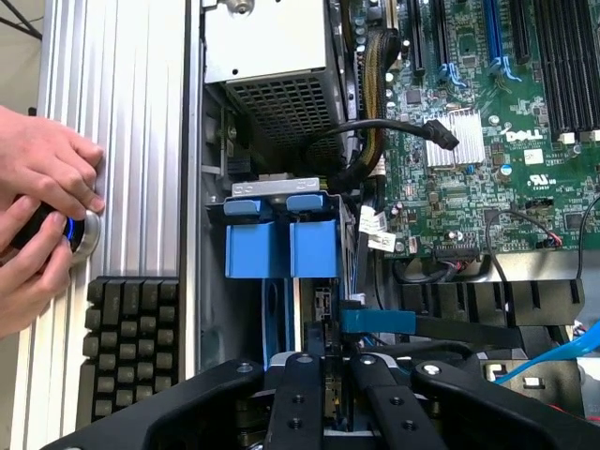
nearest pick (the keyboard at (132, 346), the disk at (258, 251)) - the disk
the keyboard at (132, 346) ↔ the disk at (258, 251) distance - 0.206 m
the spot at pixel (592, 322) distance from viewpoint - 0.272 m
